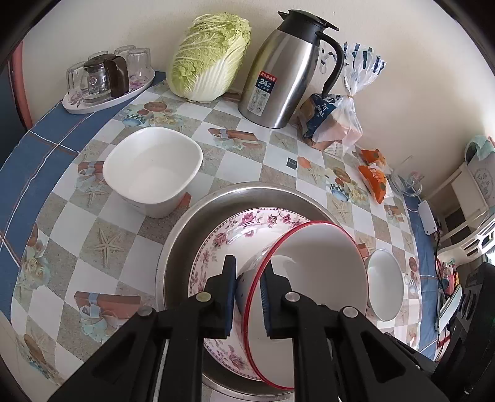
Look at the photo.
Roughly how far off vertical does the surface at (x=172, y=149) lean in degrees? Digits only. 11
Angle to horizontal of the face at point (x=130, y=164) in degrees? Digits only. 80
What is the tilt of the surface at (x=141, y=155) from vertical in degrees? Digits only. 10
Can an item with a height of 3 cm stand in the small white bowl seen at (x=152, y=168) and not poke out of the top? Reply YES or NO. YES
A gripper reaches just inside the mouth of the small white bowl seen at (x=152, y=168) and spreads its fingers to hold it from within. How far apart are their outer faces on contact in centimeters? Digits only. 11
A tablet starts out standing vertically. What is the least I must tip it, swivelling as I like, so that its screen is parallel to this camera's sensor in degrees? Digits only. 54
